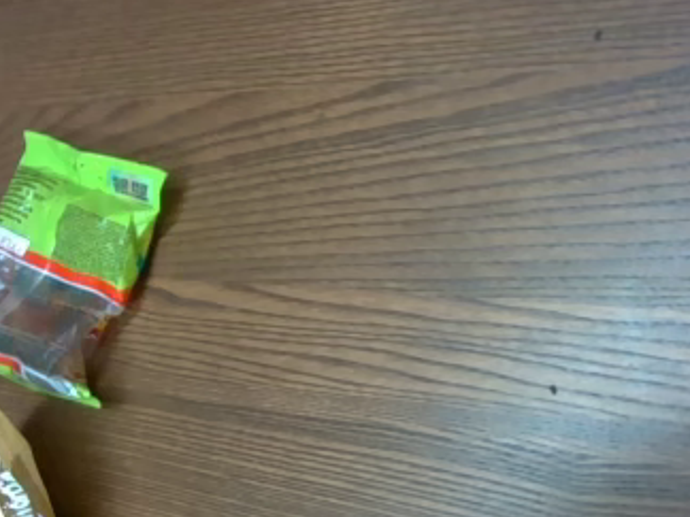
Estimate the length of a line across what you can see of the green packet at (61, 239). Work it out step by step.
Real size ≈ 15.2 cm
Edge pixels: (16, 379), (89, 154)
Size in the image = √((89 − 16)² + (379 − 154)²) = 237 px
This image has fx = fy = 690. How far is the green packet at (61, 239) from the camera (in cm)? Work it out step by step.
Depth = focal length × real size ÷ size in the image = 690 × 15.2 ÷ 237 = 44.3 cm
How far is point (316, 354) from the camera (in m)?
0.395
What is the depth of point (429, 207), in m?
0.375
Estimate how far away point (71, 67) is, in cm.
48.9
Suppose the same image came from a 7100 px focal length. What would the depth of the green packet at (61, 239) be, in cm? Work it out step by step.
Depth = focal length × real size ÷ size in the image = 7100 × 15.2 ÷ 237 = 455.4 cm
